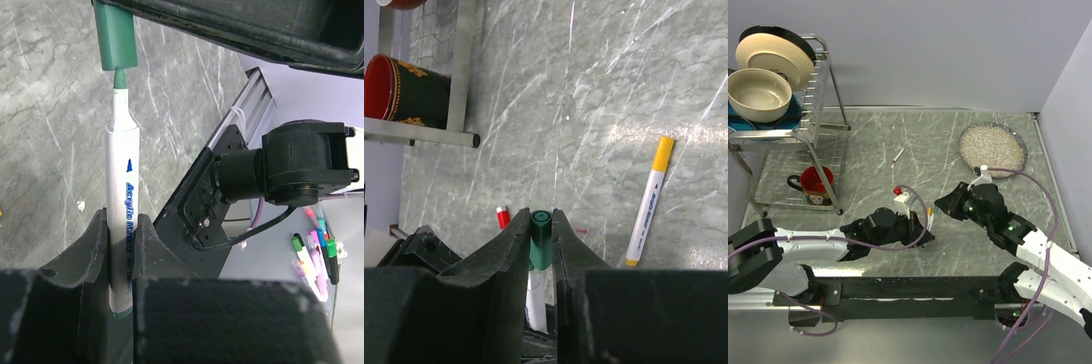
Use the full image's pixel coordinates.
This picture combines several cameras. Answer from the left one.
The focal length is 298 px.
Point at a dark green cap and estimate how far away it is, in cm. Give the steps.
Position in the image: (115, 39)
Opposite edges: (98, 36), (134, 31)
Size in the image = √((134 − 98)² + (36 − 31)²) = 36 px
Physical size ≈ 1.2 cm
Depth = focal length × physical size / size in the image = 298 × 1.2 / 36 = 9.9 cm
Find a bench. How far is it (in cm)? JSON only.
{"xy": [12, 91], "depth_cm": 22.9}
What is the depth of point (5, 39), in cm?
23.1
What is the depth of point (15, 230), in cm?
21.6
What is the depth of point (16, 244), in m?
0.216
